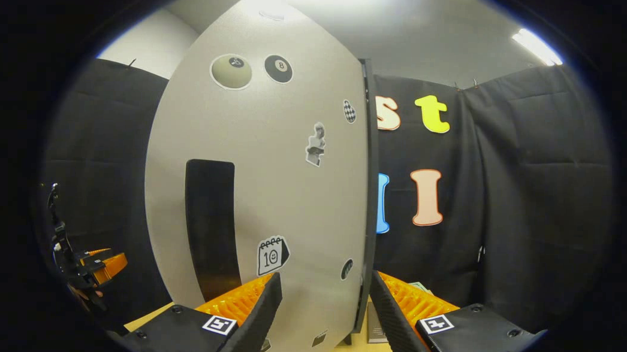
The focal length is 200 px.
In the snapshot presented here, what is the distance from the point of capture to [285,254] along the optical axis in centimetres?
19.0

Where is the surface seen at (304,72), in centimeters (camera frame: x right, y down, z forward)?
(-1.5, -16.1, 22.6)

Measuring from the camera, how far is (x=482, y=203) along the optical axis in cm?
66.0

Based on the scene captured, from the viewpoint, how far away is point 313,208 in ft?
0.754

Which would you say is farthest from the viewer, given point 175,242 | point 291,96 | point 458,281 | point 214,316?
point 458,281

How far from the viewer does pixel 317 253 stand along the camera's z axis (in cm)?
23.3

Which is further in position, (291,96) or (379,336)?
(379,336)

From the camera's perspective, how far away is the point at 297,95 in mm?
216

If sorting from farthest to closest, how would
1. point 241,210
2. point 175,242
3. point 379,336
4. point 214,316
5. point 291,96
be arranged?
point 379,336 → point 291,96 → point 241,210 → point 175,242 → point 214,316

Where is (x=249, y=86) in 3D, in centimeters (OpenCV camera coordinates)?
(-6.4, -10.1, 16.2)

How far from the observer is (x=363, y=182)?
1.117 ft

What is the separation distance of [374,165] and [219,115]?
0.957ft

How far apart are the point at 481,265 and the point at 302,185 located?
1.009 meters

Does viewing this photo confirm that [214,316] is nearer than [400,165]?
Yes

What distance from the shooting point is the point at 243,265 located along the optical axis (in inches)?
5.71

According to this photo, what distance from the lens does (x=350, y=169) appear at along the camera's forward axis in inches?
12.03

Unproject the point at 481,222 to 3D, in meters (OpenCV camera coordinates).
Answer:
(0.813, 0.228, 0.641)

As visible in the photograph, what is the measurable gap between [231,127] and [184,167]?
0.056 metres

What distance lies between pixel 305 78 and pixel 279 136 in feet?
0.361

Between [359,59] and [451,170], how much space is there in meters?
0.761

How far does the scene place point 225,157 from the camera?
0.474 feet

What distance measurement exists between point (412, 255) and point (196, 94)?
0.978 meters
